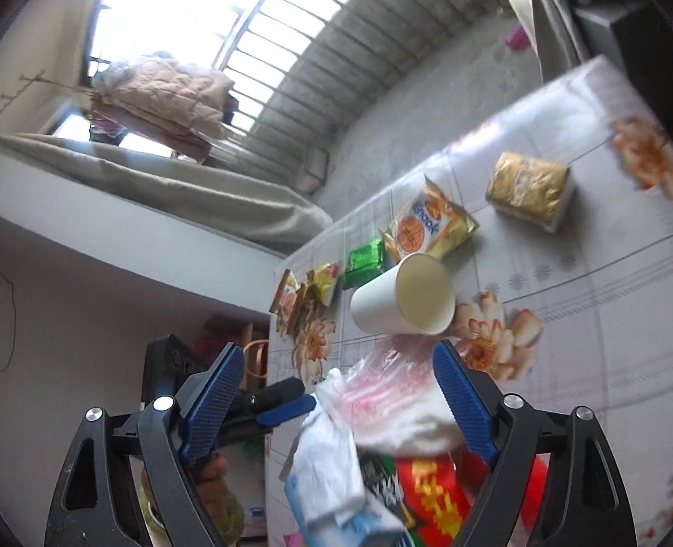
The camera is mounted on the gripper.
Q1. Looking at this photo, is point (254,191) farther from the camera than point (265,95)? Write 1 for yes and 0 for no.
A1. 0

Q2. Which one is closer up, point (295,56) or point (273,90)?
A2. Should be point (295,56).

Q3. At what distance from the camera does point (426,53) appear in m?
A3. About 1.27 meters.

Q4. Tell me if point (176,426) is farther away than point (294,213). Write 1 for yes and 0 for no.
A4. 0

